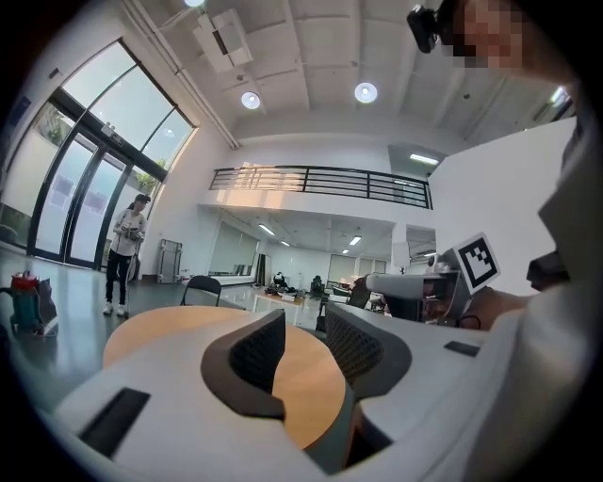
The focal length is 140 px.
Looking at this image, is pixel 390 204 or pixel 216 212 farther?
pixel 216 212

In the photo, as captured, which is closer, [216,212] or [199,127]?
[199,127]

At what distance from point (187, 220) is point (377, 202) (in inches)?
183.78

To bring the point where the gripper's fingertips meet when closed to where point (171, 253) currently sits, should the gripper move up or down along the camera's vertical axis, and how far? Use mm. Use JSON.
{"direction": "down", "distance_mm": 302}

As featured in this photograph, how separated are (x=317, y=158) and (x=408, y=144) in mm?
2552

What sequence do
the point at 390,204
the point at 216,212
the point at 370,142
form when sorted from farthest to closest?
1. the point at 216,212
2. the point at 370,142
3. the point at 390,204

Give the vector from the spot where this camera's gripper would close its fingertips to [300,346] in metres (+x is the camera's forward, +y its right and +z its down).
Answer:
(0.541, -0.018, 0.518)

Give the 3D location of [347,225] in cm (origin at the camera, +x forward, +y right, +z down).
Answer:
(376.4, 123.1, -38.3)

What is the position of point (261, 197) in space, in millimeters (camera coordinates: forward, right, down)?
(3085, -915, -959)

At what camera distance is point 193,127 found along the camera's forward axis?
2.78 metres

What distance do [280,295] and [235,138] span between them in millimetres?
4824

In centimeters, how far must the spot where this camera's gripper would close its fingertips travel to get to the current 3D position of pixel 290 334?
84.4

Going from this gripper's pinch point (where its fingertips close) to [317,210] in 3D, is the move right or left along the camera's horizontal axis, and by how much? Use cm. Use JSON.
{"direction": "right", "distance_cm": 29.3}

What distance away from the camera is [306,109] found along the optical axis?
346.2 centimetres

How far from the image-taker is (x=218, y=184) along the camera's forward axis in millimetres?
3646

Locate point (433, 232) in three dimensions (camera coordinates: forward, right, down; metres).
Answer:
(2.379, 2.793, -0.157)

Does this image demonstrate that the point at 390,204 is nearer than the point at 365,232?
Yes

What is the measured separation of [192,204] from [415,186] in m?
5.70

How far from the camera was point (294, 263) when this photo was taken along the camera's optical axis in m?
6.56

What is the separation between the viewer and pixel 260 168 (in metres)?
3.50

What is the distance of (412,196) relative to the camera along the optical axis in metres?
2.78

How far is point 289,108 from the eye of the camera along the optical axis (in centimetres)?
349.2

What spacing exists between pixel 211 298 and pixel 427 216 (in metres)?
5.26

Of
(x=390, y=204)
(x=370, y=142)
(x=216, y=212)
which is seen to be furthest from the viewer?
(x=216, y=212)

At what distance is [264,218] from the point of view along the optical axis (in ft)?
14.52

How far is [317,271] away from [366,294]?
4746mm

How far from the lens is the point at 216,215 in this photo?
4266 millimetres
